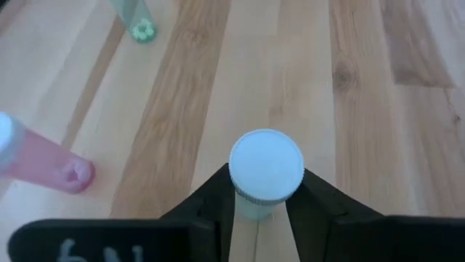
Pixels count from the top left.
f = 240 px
How wide should I open the fingers to get around the small bluish-green bottle? I need it in millimetres. -> 28 millimeters
Need depth of the small bluish-green bottle from the camera. I need it in millimetres. -> 84 millimeters
